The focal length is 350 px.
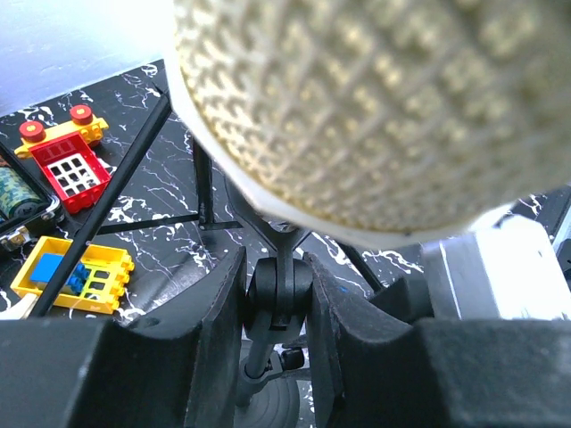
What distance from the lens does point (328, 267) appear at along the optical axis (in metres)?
0.45

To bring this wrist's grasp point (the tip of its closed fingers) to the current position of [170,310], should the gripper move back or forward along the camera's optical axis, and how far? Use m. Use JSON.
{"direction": "back", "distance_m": 0.069}

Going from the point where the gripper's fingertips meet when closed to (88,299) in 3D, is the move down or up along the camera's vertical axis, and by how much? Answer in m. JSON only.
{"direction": "down", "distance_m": 0.067}

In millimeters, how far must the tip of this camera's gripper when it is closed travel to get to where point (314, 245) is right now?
322

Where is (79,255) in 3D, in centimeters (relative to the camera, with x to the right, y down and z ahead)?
(-17.0, 3.3, 29.5)

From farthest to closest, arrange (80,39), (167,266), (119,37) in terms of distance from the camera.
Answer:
(119,37) → (80,39) → (167,266)

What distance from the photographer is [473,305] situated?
4.25 inches

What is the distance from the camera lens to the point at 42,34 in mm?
518

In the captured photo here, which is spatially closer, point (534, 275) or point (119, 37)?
point (534, 275)

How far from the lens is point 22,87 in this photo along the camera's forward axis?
1.768ft

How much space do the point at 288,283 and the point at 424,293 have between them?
0.08 m

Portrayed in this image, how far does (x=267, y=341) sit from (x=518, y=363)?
0.11m

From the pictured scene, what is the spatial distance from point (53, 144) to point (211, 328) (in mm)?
505

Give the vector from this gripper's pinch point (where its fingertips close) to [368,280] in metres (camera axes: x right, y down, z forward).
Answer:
(0.104, 0.055, 0.250)

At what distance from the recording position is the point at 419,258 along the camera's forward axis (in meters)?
0.48

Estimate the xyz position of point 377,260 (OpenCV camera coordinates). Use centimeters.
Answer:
(13.2, 5.9, 46.7)

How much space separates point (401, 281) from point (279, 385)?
0.24 m

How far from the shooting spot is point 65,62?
0.56m

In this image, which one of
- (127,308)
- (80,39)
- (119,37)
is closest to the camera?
(127,308)

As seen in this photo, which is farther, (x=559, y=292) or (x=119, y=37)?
(x=119, y=37)

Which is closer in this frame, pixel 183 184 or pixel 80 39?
pixel 183 184

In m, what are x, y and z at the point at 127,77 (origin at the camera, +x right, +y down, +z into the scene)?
(-0.278, -0.256, 0.634)

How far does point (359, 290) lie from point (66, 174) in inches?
16.66

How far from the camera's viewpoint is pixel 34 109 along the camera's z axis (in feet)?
1.82

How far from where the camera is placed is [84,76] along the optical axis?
59.9cm

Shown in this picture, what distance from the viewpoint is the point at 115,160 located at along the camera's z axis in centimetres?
51.3
